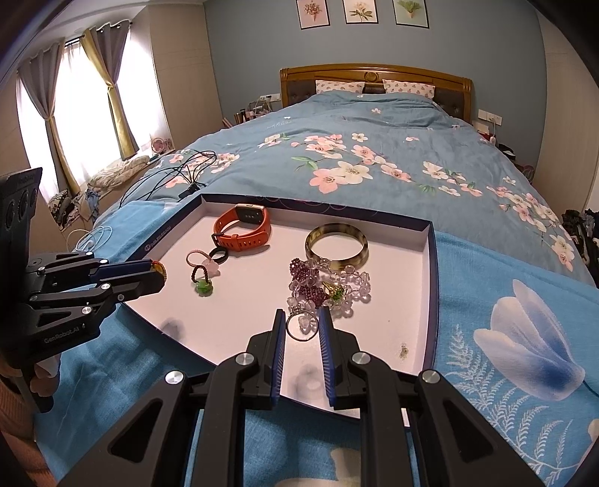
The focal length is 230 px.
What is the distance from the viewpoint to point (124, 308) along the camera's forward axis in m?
0.197

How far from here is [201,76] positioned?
1.840 metres

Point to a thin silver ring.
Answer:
(301, 326)

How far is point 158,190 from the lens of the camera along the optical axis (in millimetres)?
681

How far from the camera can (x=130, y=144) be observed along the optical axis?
1.670 metres

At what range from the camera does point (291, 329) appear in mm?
169

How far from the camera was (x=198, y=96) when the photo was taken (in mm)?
1940

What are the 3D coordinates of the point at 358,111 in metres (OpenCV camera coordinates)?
(0.353, -0.903, 1.162)

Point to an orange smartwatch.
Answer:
(242, 229)

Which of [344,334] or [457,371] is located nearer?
[344,334]

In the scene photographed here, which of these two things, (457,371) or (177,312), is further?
(177,312)

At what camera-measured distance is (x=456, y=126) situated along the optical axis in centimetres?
105.5

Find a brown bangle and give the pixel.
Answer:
[337,245]

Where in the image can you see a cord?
[206, 266]

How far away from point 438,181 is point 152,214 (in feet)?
2.214

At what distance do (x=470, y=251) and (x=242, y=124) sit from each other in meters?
1.470

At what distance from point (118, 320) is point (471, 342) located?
0.334 m

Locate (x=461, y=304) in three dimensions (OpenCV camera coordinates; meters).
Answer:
(0.139, 0.039, 0.161)

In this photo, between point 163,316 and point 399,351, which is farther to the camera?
point 163,316

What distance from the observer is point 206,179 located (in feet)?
2.302

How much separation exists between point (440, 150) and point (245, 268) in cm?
90.6
